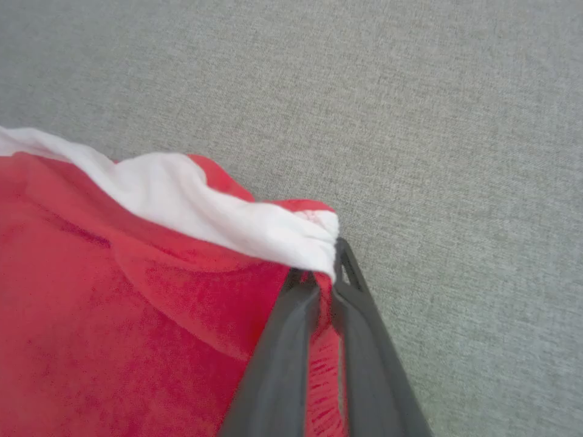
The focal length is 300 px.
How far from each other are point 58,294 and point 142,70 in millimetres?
125

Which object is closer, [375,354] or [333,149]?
[375,354]

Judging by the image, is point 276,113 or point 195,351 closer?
point 195,351

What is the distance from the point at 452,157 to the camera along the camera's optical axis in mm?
134

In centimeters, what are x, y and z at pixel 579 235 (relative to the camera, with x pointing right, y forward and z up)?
(12.3, 11.7, -0.7)

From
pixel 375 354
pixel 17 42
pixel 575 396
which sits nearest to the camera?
pixel 375 354

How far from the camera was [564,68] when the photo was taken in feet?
0.472

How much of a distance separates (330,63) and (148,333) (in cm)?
15.5

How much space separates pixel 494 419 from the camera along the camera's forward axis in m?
0.105

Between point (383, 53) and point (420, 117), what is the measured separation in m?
0.045

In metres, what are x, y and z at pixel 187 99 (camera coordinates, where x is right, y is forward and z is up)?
(-0.055, 0.163, 0.063)

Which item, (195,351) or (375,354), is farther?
(195,351)

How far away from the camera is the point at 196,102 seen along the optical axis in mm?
162

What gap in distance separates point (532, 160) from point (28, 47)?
29.8 cm

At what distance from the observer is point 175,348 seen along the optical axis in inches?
4.72

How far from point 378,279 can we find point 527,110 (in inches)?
4.46

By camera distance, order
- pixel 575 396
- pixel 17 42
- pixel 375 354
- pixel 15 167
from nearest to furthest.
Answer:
1. pixel 375 354
2. pixel 575 396
3. pixel 15 167
4. pixel 17 42

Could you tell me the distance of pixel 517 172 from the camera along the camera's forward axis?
128 millimetres

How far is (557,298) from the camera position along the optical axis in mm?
112

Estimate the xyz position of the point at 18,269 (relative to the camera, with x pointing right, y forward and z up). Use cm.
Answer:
(-11.1, 12.7, -2.1)

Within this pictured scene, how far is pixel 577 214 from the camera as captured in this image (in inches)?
4.71

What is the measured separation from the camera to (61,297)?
124 millimetres
